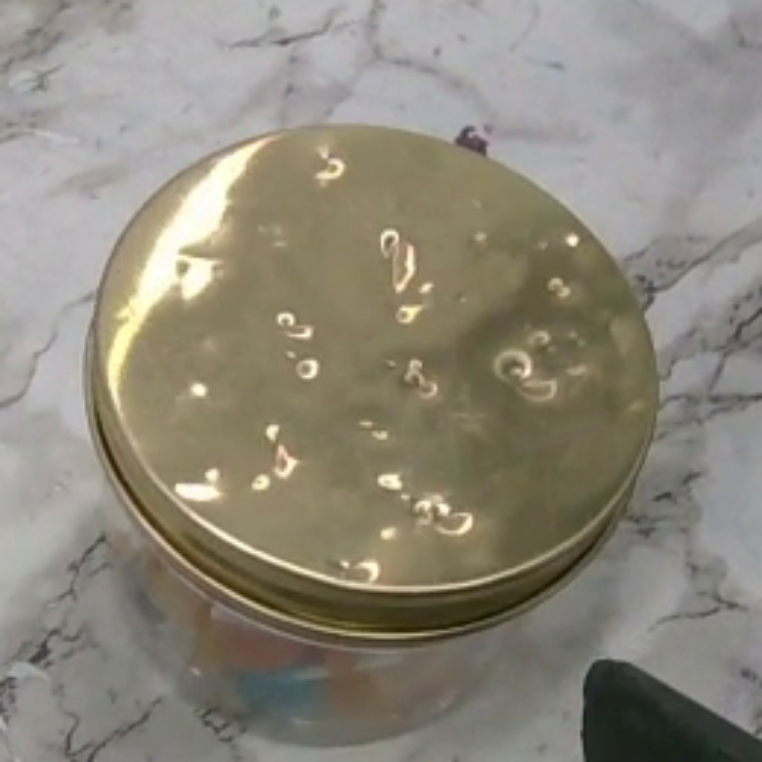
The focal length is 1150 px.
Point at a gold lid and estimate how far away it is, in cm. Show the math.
Location: (376, 373)
Endpoints: (113, 255), (619, 508)
Apparent size = √((619 − 113)² + (508 − 255)²) = 566 px
Actual size ≈ 8.0 cm
Distance from the camera = focal length × actual size / apparent size = 1150 × 8.0 / 566 = 16.3 cm
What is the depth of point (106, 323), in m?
0.161
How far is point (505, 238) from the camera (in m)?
0.176
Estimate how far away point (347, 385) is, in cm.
16.1
